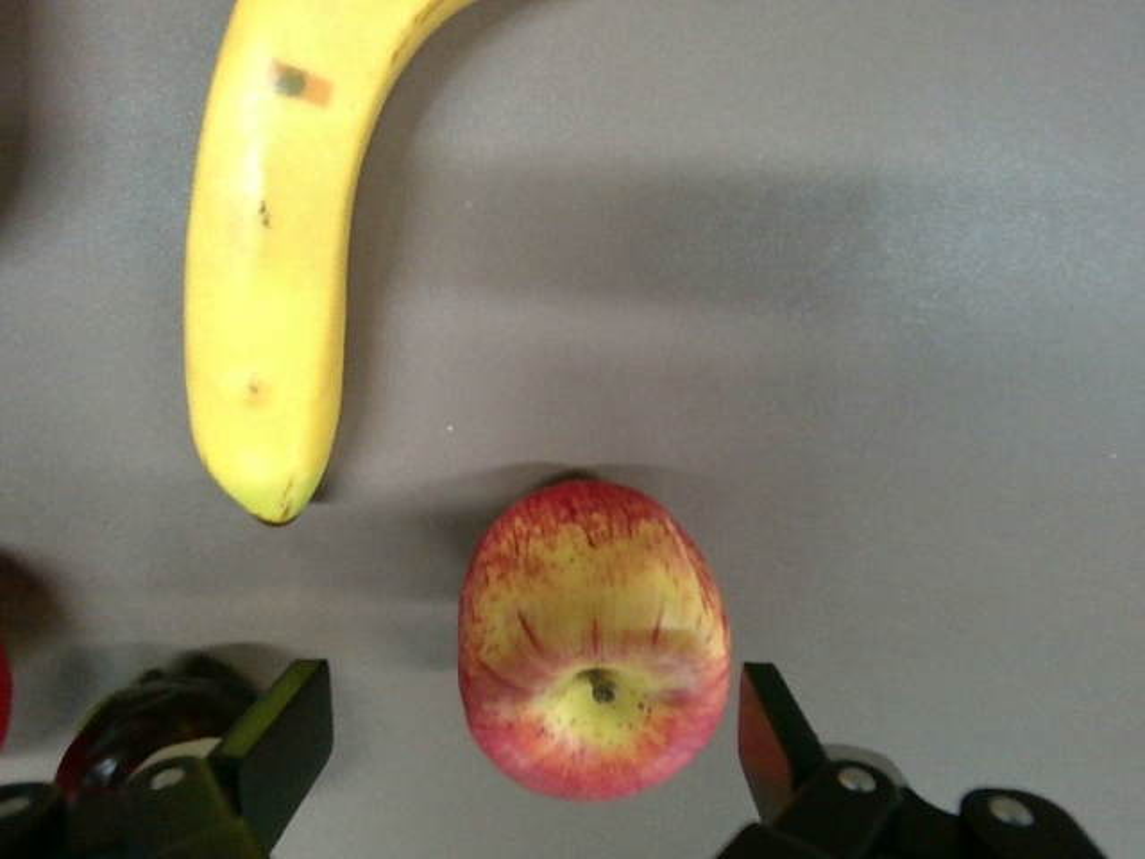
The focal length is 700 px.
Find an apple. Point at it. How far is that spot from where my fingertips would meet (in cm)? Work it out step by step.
Where the fingertips would meet: pixel (534, 699), depth ≈ 16.4 cm
Apple: pixel (594, 664), depth ≈ 15.2 cm
Forward = object depth − fingertip depth = 15.2 − 16.4 = -1.2 cm
Right of the fingertips ≈ 1.4 cm
Down from the fingertips ≈ -1.2 cm
Straight-line distance = √(forward² + right² + down²) = √((-1.2)² + 1.4² + (-1.2)²) = 2.2 cm
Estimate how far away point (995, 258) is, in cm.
19.7
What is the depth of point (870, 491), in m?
0.22
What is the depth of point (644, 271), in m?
0.19
